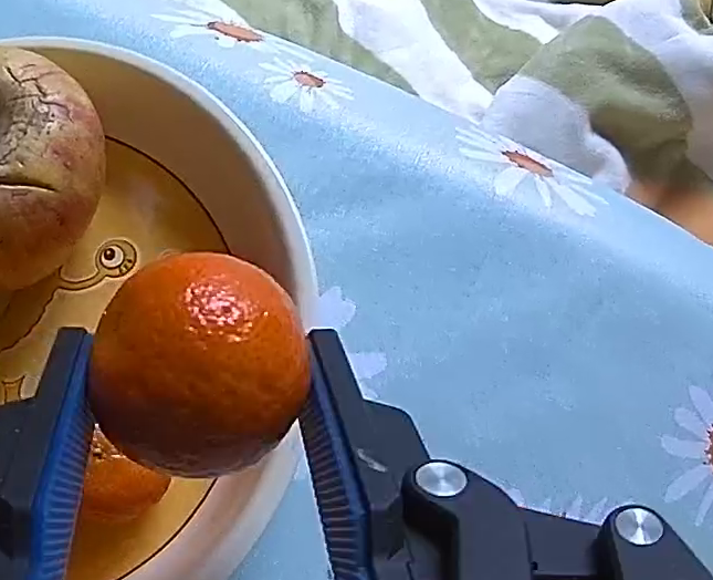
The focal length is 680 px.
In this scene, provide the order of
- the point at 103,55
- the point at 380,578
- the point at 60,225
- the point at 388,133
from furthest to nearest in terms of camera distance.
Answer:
the point at 388,133
the point at 103,55
the point at 60,225
the point at 380,578

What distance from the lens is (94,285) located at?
0.645 feet

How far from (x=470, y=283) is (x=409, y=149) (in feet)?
0.168

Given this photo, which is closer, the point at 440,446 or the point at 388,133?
the point at 440,446

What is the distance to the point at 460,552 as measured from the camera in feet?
0.246

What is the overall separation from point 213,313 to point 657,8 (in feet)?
1.359

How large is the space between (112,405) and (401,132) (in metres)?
0.161

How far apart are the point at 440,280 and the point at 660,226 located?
99mm

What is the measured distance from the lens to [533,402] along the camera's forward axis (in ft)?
0.660

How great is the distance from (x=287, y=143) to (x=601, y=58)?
0.808 feet

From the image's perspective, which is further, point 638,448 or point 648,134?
point 648,134

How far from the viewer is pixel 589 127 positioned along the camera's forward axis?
36.5cm

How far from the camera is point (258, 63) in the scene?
0.242m

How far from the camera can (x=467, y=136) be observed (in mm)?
243

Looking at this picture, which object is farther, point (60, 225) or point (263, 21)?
point (263, 21)

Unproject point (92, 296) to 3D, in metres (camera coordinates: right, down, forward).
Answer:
(-0.079, 0.003, 0.195)

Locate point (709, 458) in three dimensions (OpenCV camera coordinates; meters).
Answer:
(0.117, 0.058, 0.197)

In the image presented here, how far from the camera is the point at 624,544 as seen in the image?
0.255ft

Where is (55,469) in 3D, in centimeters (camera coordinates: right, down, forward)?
(-3.8, 2.5, 8.2)

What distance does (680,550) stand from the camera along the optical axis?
0.249 ft

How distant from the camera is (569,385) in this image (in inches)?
8.01

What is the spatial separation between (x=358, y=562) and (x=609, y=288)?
0.163 m

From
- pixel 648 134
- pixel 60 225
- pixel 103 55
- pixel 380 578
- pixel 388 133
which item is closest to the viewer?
pixel 380 578
